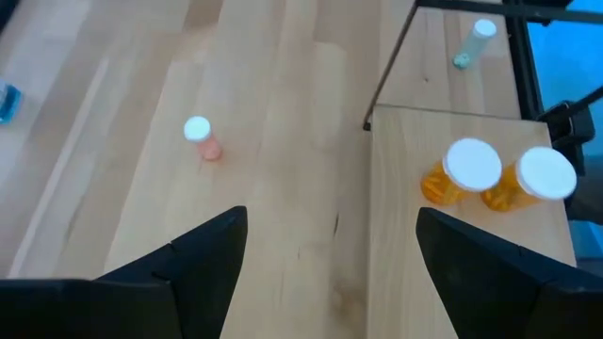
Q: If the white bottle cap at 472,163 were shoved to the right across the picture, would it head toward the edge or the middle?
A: the edge
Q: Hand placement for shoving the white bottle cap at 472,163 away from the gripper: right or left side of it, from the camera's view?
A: left
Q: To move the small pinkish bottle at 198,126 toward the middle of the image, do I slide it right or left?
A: right
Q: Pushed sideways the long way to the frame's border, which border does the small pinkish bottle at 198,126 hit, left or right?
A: right
